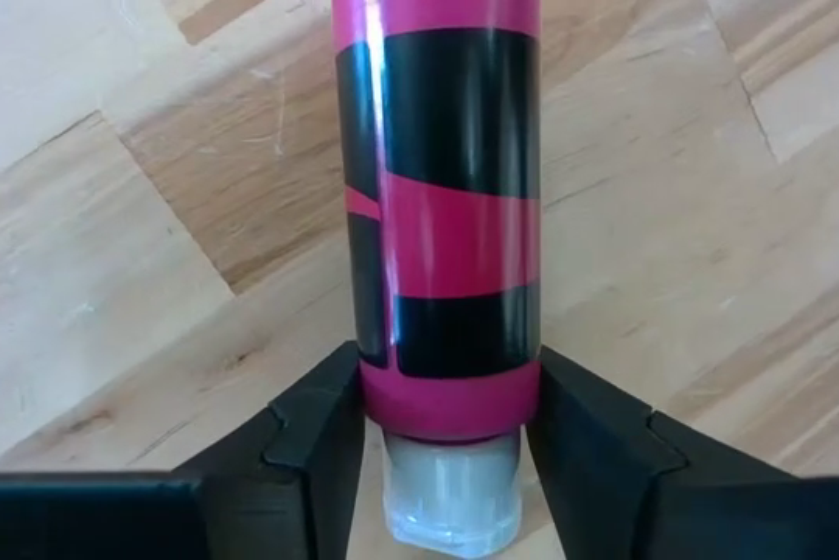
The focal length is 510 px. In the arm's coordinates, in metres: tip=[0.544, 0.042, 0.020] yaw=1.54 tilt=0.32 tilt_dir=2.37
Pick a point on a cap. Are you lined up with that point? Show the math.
Cap: at (452, 495)
Where the gripper would land: (442, 371)
Error right in the image ~ -0.007 m
Error up in the image ~ -0.013 m
Image right, in the arm's axes = (cos(yaw), sin(yaw)) = (cos(1.54), sin(1.54)) = (0.031, 1.000)
Image up, in the arm's axes = (-sin(yaw), cos(yaw)) = (-1.000, 0.031)
Move = error right * image right + error up * image up = -0.007 * (0.031, 1.000) + (-0.013) * (-1.000, 0.031) = (0.013, -0.007) m
Goal = tip + move = (0.544, 0.042) + (0.013, -0.007) = (0.557, 0.035) m
Length of the move = sqrt(0.013**2 + (-0.007)**2) = 0.015 m
Lined up (within 0.02 m)? 0.015 < 0.02, so yes
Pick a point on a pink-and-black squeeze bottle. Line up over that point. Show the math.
Pink-and-black squeeze bottle: at (440, 220)
Where the gripper would land: (442, 371)
Error right in the image ~ -0.010 m
Error up in the image ~ 0.033 m
Image right, in the arm's axes = (cos(yaw), sin(yaw)) = (cos(1.54), sin(1.54)) = (0.031, 1.000)
Image up, in the arm's axes = (-sin(yaw), cos(yaw)) = (-1.000, 0.031)
Move = error right * image right + error up * image up = -0.010 * (0.031, 1.000) + 0.033 * (-1.000, 0.031) = (-0.033, -0.009) m
Goal = tip + move = (0.544, 0.042) + (-0.033, -0.009) = (0.511, 0.033) m
Length of the move = sqrt((-0.033)**2 + (-0.009)**2) = 0.034 m
Lined up to begin with (within 0.02 m)? 0.034 >= 0.02, so no
